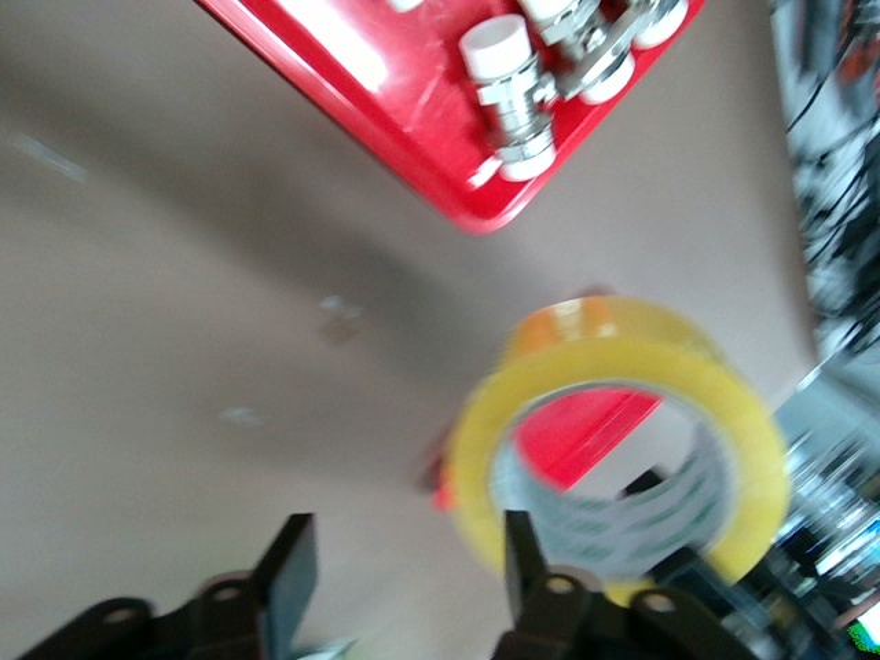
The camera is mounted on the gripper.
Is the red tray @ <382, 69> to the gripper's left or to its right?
Left.
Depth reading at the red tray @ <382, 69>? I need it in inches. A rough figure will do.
About 13 inches.
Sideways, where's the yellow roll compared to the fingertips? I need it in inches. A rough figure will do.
3 inches to the right.
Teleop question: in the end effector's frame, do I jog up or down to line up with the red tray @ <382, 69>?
Up.
